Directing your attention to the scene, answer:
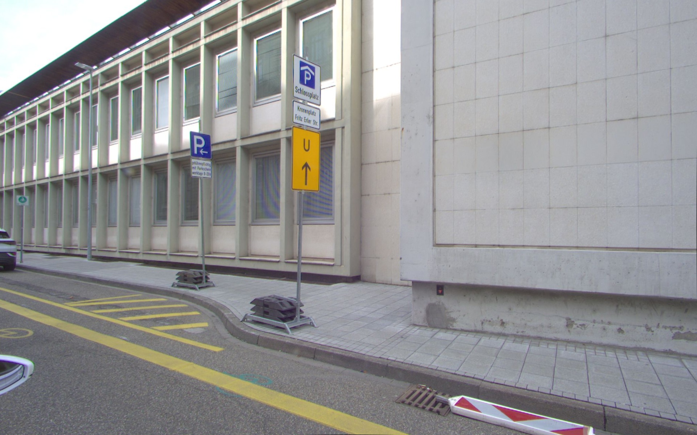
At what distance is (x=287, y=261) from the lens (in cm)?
1022

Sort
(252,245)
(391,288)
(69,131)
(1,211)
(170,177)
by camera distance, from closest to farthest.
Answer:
(391,288) < (252,245) < (170,177) < (69,131) < (1,211)

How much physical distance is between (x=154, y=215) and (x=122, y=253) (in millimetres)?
2436

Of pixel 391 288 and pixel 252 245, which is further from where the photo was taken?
pixel 252 245

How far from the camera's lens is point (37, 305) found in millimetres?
7249

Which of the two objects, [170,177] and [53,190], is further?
[53,190]

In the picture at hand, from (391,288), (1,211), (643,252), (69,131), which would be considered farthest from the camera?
(1,211)

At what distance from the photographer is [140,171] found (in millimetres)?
15408

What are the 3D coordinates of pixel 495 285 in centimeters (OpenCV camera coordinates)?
(199, 80, 484)

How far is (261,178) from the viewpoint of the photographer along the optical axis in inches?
465

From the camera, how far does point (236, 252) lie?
456 inches

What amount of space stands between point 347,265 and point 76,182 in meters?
17.7

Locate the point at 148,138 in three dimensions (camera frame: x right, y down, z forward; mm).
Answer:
(-8270, -3391, 14706)

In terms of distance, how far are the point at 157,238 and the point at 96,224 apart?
5571 millimetres

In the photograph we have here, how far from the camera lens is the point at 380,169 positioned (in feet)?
30.4

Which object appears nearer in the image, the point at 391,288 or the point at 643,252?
the point at 643,252

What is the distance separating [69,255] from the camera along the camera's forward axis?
699 inches

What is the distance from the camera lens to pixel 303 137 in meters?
5.25

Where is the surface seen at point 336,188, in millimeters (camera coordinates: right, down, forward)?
(-321, -897, 9353)

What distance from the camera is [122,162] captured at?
615 inches

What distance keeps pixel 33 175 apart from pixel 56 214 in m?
4.59

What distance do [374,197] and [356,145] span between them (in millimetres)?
1385

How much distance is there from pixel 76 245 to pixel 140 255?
6.56 m
